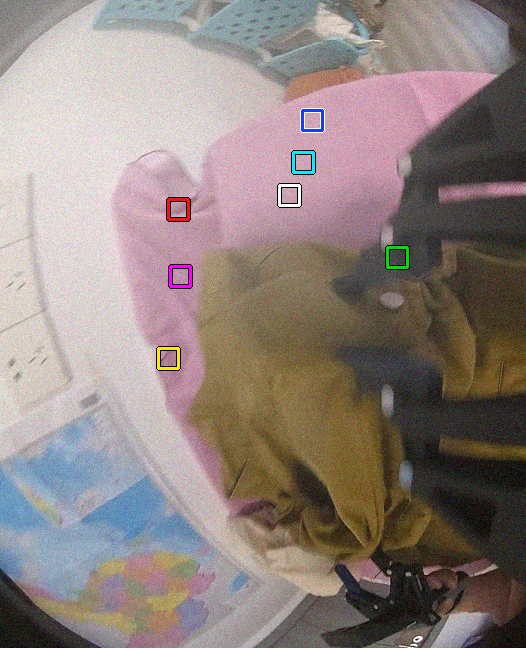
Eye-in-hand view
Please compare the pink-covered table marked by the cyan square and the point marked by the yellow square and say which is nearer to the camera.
The pink-covered table marked by the cyan square.
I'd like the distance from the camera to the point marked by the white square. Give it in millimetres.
178 mm.
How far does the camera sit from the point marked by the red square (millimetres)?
238 mm.
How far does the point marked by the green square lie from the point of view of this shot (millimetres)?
72 mm.
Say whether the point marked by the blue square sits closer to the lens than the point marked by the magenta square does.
Yes.
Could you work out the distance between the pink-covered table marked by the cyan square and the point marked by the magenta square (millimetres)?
199 mm.
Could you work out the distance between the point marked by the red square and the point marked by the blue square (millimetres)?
167 mm.
